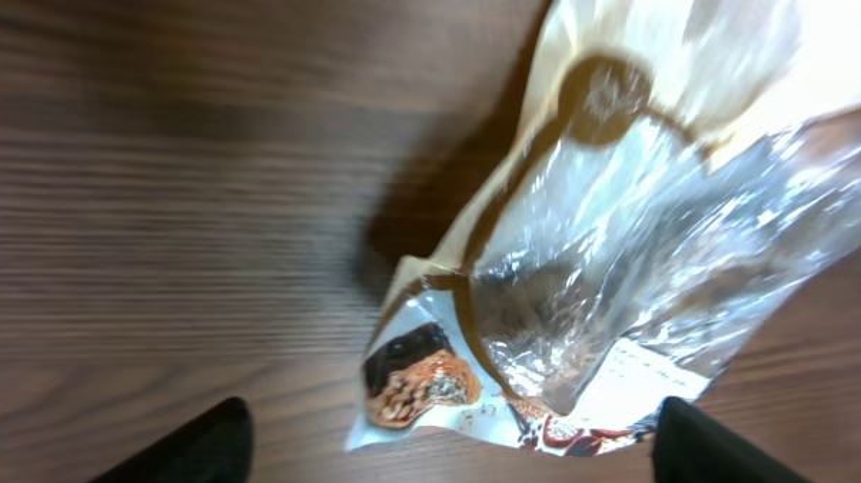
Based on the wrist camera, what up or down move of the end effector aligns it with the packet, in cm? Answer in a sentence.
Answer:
That's 3.6 centimeters up, gripper frame.
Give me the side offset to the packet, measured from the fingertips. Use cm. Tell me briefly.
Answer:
7.0 centimeters to the right, approximately.
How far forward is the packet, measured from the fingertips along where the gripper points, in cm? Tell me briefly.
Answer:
5.5 centimeters in the pointing direction.
